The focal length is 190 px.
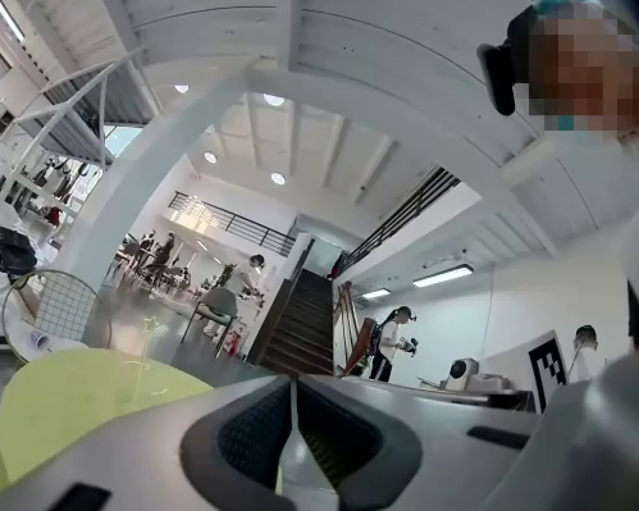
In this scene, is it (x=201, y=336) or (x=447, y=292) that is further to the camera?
(x=447, y=292)

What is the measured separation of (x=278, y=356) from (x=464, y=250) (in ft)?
10.063

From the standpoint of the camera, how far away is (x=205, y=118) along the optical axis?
1091 mm

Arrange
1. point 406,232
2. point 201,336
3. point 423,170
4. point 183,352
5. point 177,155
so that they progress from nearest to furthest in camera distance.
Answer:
point 177,155 → point 183,352 → point 201,336 → point 406,232 → point 423,170

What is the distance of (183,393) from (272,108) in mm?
6731

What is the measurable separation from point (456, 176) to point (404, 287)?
324.4cm

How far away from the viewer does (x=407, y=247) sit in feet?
8.780

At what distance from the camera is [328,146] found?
5.891 meters

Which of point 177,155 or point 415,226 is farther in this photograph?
point 415,226

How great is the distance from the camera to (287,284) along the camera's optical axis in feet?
8.762

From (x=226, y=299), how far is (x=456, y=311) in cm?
330.1

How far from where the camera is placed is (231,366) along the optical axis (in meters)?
1.759

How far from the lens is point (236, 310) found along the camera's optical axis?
2.020 meters

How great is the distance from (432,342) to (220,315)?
325.7cm

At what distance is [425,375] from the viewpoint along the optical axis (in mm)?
2544

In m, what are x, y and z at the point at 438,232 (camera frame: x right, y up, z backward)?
(1.380, 0.290, -2.136)

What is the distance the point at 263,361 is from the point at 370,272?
2.633 metres

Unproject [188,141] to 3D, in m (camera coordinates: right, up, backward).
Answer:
(-0.834, 0.797, -1.044)

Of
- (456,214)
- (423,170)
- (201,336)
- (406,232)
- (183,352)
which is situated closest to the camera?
(183,352)

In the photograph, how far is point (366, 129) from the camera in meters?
5.028

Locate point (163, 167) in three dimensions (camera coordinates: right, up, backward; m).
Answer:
(-0.928, 0.582, -0.928)

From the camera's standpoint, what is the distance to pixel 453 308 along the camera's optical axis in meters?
2.783

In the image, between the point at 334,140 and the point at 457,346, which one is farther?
the point at 334,140
